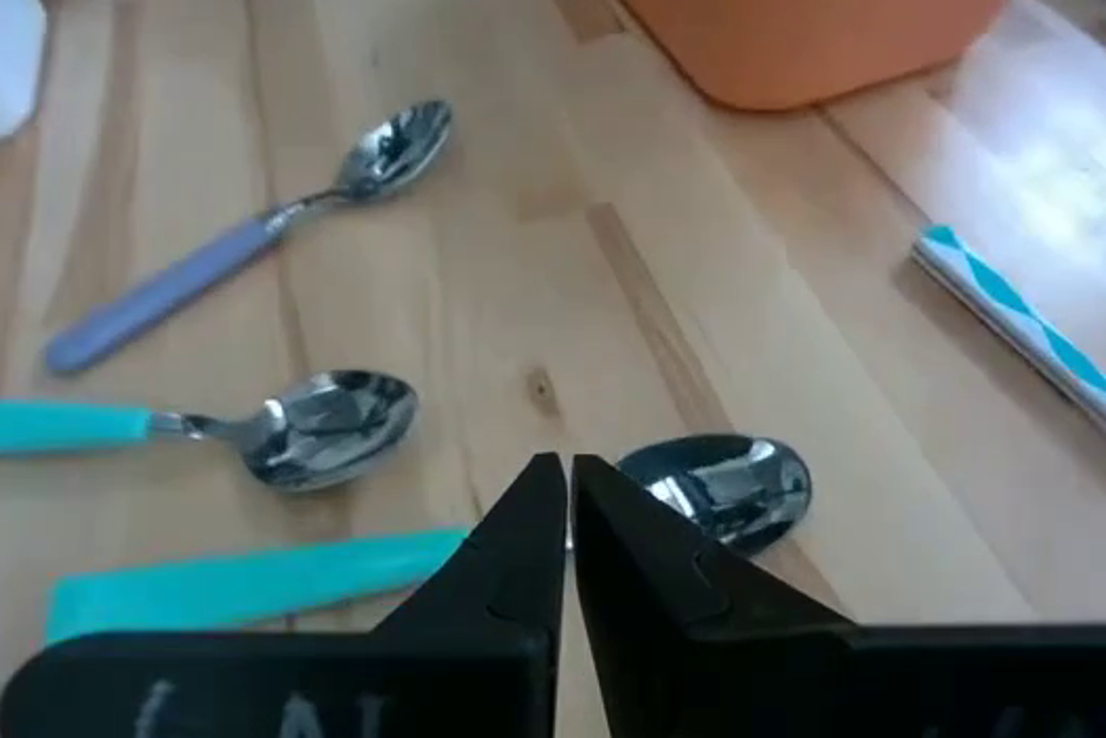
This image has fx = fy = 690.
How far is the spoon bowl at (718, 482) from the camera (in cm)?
17.1
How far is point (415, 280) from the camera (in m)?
0.24
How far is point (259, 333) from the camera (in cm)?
23.0
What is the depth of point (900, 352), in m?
0.20
